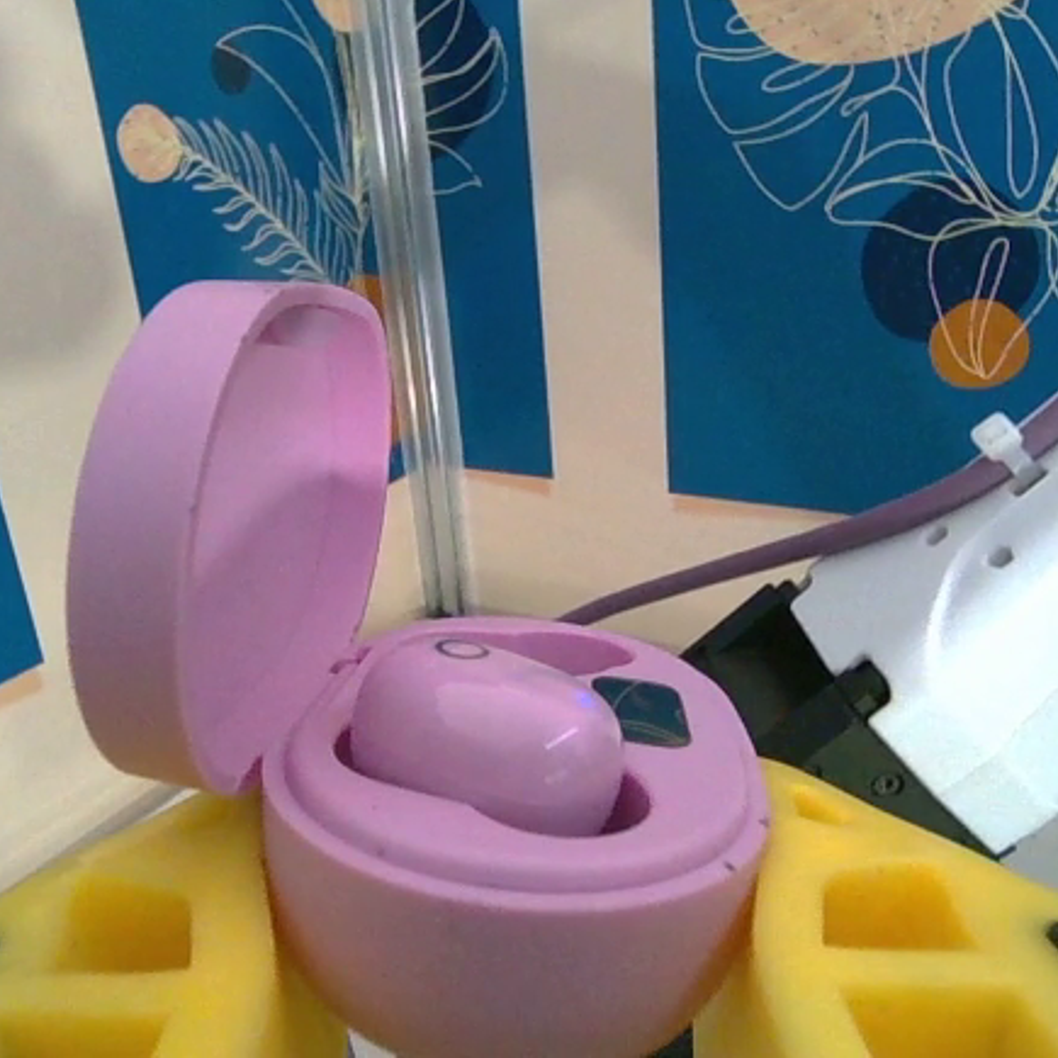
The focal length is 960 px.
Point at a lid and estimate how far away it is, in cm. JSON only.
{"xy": [237, 468], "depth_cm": 8.4}
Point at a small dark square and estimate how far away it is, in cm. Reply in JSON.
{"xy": [645, 706], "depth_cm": 8.4}
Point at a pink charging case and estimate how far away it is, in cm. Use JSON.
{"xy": [451, 930], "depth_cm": 5.8}
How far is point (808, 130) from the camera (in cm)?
65.5
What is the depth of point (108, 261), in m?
0.622
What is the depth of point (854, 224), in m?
0.657
